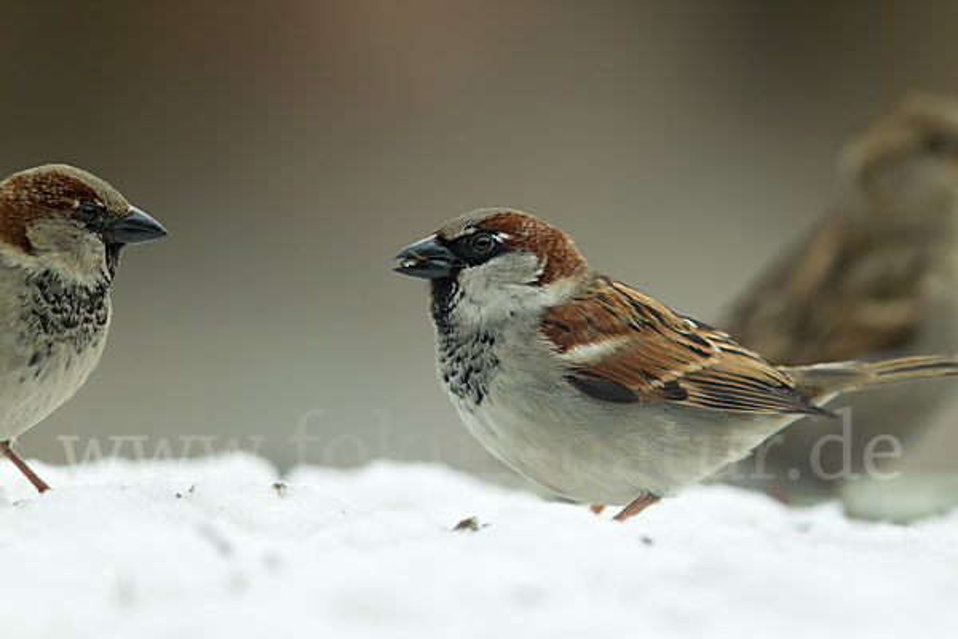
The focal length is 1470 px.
Q: Depth reading at the house sparrow @ x=602, y=368? [centimeters] Return JSON.
A: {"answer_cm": 36.8}
Q: I'm about to grab the house sparrow @ x=602, y=368. How wide is it? [centimeters] Return JSON.
A: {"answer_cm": 5.4}
Q: How long is the house sparrow @ x=602, y=368? [centimeters] Return JSON.
A: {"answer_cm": 14.2}
